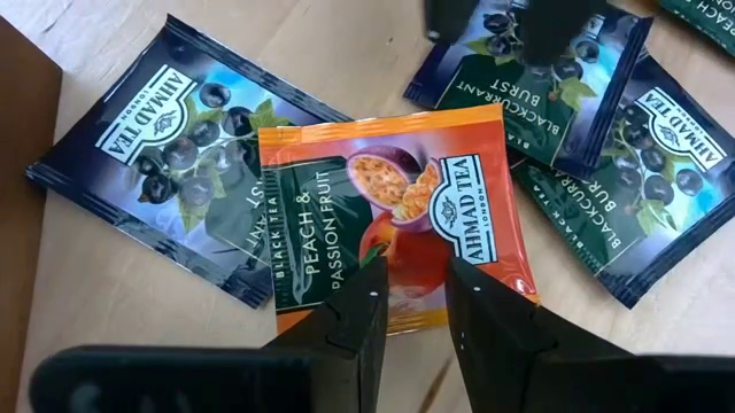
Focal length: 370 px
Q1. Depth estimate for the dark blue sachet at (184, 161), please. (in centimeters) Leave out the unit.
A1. 10.8

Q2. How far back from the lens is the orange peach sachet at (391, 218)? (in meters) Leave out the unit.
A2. 0.104

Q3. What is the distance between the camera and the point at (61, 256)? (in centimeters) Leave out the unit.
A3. 10.2

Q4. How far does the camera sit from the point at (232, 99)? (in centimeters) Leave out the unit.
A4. 11.4

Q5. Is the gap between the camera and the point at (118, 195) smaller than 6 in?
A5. Yes.

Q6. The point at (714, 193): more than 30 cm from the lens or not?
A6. No.

